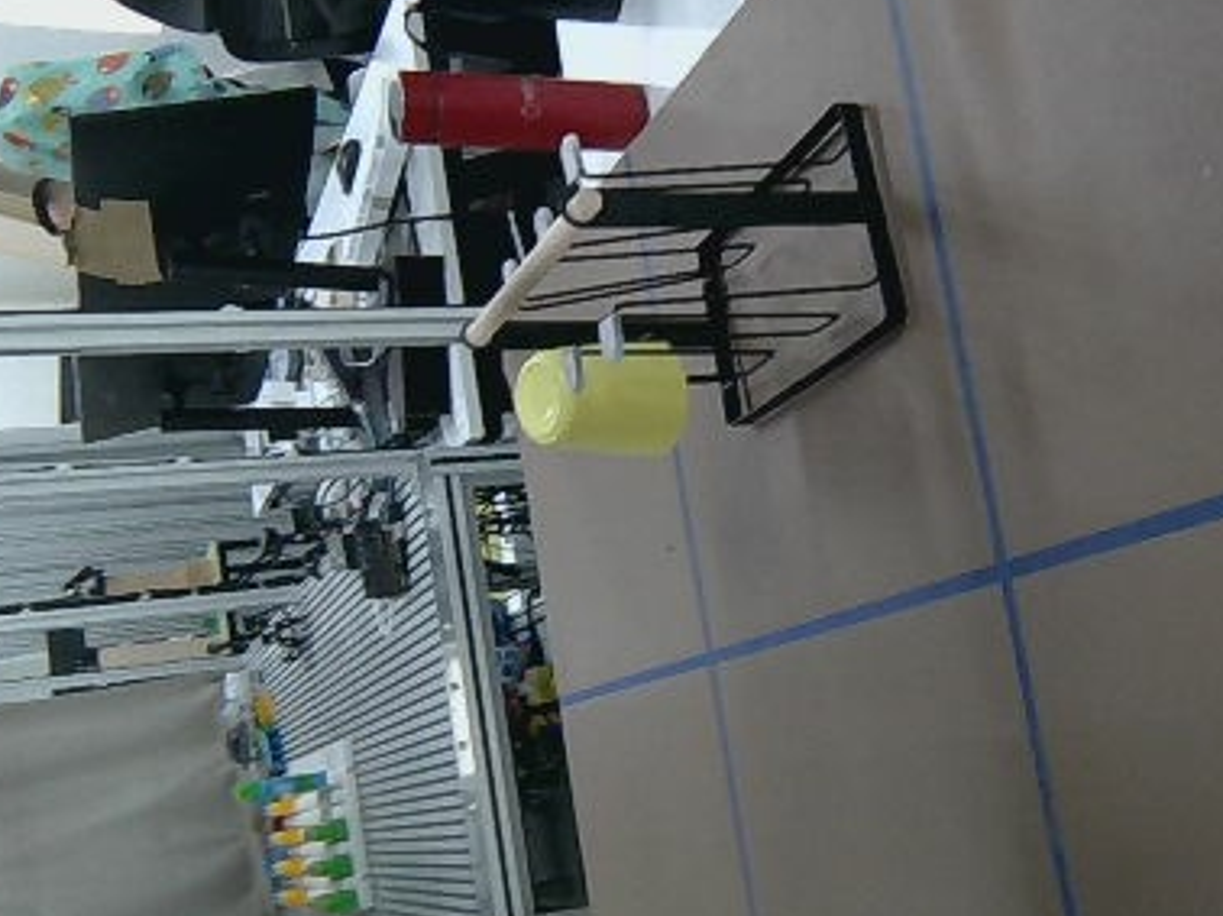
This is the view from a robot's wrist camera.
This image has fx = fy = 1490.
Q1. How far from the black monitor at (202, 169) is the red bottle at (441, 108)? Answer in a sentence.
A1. Going straight from the red bottle at (441, 108) to the black monitor at (202, 169) covers 100.0 centimeters.

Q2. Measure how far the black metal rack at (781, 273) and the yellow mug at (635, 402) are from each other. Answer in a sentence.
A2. A straight line from the black metal rack at (781, 273) to the yellow mug at (635, 402) would be 12.9 centimeters long.

